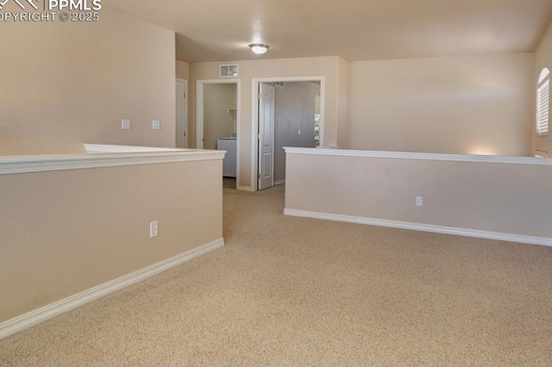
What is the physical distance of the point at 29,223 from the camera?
222 centimetres

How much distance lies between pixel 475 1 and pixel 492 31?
121cm

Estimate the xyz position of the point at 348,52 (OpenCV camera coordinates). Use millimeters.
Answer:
(1149, -2071, 6196)

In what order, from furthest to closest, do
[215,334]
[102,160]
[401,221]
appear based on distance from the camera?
[401,221]
[102,160]
[215,334]

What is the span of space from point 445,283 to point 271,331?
1.52 meters

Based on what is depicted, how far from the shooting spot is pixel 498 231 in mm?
4284

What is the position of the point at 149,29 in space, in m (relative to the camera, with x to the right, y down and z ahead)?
(-1.54, -1.88, 4.86)

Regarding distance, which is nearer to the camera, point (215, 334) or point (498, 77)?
point (215, 334)

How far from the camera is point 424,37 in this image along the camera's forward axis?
5.18m

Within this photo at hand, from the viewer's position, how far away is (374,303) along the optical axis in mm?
2570

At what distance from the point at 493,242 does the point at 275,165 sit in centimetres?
484

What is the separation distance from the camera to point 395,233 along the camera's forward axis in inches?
178

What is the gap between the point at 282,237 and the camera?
166 inches

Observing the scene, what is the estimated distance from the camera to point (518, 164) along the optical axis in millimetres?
4158

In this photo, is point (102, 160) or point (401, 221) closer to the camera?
point (102, 160)

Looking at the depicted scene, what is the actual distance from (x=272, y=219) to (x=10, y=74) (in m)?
3.14

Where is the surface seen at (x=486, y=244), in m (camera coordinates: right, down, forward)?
(2.21, 0.64, 4.06)

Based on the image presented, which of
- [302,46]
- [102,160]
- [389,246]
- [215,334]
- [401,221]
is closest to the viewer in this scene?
[215,334]

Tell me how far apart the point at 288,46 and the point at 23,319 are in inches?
194

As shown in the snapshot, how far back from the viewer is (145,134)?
4.97 metres

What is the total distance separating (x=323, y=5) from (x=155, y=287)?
318 centimetres

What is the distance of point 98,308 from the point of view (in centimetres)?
245

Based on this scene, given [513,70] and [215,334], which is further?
[513,70]
